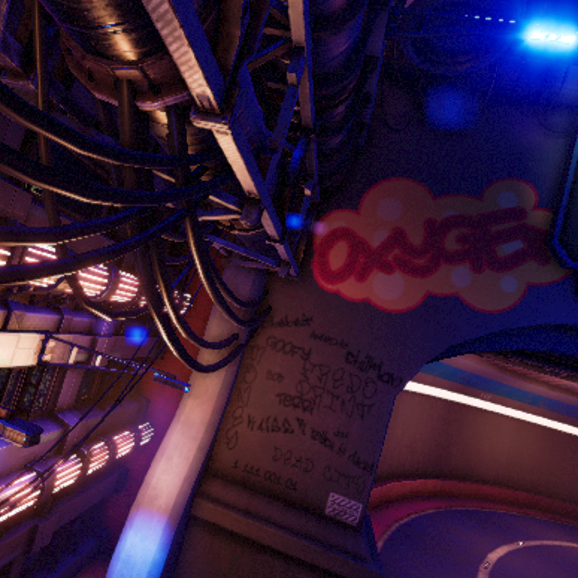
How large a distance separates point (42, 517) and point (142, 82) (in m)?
11.7

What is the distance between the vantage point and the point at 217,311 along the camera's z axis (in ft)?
43.0

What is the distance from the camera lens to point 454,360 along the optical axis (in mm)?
34940

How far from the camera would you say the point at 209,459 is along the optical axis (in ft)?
46.5

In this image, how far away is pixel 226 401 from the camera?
1283 cm

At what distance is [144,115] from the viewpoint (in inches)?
180

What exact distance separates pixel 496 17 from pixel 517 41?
24.0 feet

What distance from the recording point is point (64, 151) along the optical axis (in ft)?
30.8

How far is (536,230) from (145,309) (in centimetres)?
1147

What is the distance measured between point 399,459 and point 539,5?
29643mm

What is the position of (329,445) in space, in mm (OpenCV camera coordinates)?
(1045, 4463, 14131)

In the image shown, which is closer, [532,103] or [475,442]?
[532,103]

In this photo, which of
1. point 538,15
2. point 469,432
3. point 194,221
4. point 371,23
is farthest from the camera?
point 469,432

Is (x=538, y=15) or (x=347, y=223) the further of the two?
(x=538, y=15)

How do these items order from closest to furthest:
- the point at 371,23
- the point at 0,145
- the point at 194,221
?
1. the point at 0,145
2. the point at 194,221
3. the point at 371,23

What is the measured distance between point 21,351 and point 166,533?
209 inches

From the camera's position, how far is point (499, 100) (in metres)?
14.9

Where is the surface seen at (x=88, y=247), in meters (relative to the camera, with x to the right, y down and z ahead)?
(-4.45, -0.93, 10.03)

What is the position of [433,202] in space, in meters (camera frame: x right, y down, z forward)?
(4.15, -2.58, 14.68)

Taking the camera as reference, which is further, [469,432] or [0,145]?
[469,432]

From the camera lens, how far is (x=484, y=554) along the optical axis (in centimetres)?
3110

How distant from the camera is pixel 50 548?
13248mm

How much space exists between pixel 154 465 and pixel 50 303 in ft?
15.5
